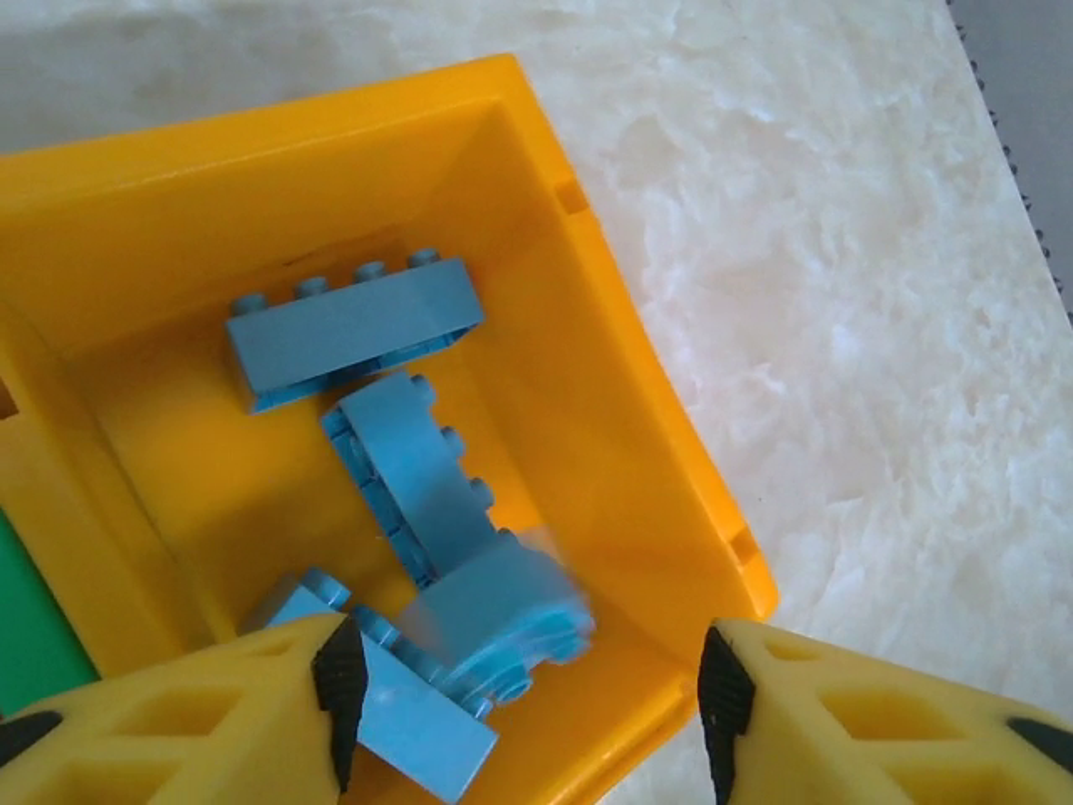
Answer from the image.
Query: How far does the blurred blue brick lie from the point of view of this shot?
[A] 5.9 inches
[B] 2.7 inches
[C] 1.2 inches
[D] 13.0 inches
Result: A
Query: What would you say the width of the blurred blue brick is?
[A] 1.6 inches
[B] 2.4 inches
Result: A
